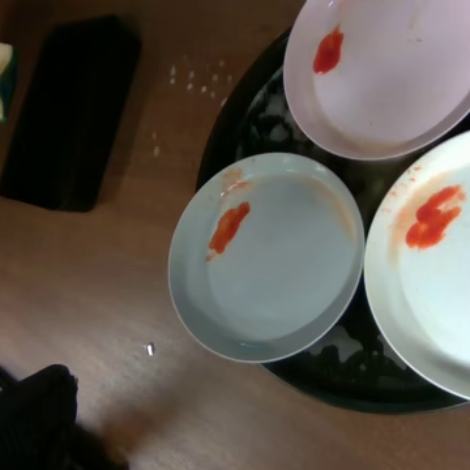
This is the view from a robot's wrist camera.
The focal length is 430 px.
Question: Where is the white plate at (x=263, y=294) left-right relative to the gripper fingers, and how far?
Answer: 13mm to the left

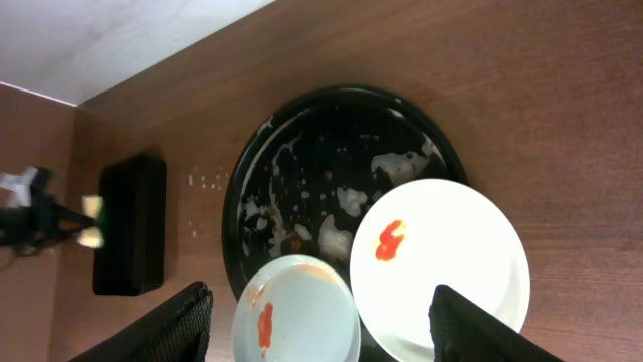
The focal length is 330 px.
Question: Where is the white plate at (x=460, y=250) left-right relative to the gripper fingers, and how far?
Answer: 144mm to the right

